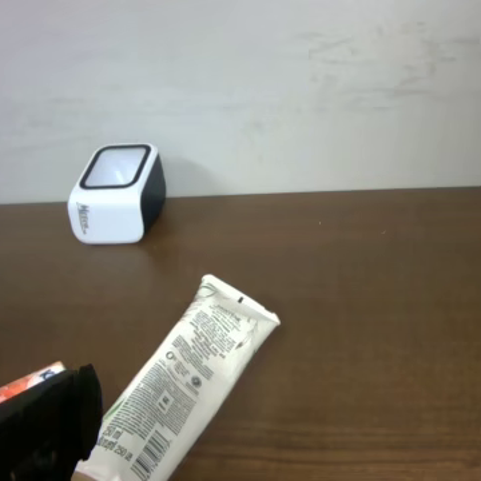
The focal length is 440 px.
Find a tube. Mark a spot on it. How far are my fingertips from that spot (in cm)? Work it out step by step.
Where the fingertips would meet: pixel (303, 398), depth ≈ 9.5 cm
Tube: pixel (158, 416), depth ≈ 25.4 cm
Ahead = object depth − fingertip depth = 25.4 − 9.5 = 15.9 cm
Right of the fingertips ≈ -8.6 cm
Down from the fingertips ≈ 6.9 cm
Distance = √(ahead² + right² + down²) = √(15.9² + (-8.6)² + 6.9²) = 19.3 cm
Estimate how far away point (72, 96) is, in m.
0.58
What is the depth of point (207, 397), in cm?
28.7
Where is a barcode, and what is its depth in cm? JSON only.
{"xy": [146, 461], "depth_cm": 23.5}
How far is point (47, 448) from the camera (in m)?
0.08
